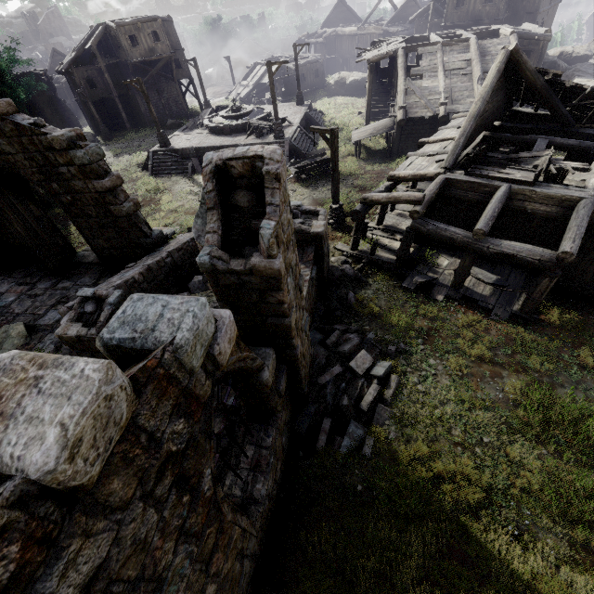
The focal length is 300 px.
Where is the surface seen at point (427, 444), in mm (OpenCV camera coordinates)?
(3087, 3483, 7031)

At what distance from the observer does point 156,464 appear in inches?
91.3

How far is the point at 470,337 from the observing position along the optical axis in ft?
30.9

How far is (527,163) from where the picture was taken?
11.4 meters

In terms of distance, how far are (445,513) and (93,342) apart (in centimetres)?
886

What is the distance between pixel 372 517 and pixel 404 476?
116 centimetres

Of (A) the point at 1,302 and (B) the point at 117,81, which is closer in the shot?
(A) the point at 1,302

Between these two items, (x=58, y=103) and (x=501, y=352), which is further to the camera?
(x=58, y=103)

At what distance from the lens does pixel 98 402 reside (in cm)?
168

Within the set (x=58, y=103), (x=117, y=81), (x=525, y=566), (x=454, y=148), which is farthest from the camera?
(x=58, y=103)

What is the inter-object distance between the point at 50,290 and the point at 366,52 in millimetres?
27525

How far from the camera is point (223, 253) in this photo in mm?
4711

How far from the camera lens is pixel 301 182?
20.4 meters

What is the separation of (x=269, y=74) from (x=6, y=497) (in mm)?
24939

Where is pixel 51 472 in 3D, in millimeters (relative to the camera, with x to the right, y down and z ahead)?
(-1189, 852, 1438)

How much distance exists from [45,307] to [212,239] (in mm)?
10301

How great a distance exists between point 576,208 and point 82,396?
12.7 metres

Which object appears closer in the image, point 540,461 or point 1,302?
point 540,461

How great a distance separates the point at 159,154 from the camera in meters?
24.7

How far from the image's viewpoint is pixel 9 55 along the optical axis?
102 feet

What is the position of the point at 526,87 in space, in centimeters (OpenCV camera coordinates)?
(1032, -940, 1334)

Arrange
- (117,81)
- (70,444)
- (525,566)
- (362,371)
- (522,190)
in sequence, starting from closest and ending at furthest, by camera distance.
1. (70,444)
2. (525,566)
3. (362,371)
4. (522,190)
5. (117,81)

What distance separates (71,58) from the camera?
102 feet
